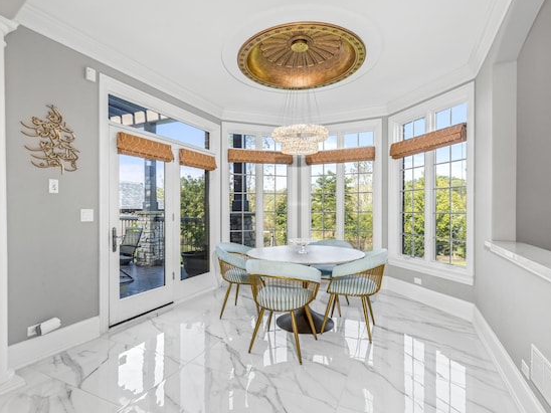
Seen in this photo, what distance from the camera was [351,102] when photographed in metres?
4.45

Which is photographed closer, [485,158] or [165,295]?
[485,158]

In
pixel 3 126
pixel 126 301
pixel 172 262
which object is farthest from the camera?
pixel 172 262

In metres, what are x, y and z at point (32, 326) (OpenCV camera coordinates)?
(-1.93, 0.95, 2.41)

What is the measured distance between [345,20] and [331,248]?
230 cm

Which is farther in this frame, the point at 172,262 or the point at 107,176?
the point at 172,262

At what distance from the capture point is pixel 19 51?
7.71 ft

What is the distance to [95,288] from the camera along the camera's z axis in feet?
9.46

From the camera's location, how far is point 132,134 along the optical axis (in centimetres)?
328

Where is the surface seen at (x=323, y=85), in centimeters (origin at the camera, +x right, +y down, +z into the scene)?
(57, -145, 369)

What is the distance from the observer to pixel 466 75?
3.33m

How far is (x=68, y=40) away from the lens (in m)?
2.66

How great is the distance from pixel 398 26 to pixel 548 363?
2618 mm

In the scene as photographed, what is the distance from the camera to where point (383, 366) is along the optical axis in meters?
2.36

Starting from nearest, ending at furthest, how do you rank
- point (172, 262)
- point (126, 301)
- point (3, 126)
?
point (3, 126) → point (126, 301) → point (172, 262)

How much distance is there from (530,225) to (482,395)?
1.41m

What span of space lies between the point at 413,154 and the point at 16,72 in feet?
13.6

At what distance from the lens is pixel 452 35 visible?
278cm

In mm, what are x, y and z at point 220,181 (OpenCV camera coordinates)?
(-843, -385, 4691)

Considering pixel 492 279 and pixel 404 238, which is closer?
pixel 492 279

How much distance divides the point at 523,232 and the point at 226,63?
3.23m

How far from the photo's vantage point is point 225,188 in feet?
15.6

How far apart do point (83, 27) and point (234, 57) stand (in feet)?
4.36
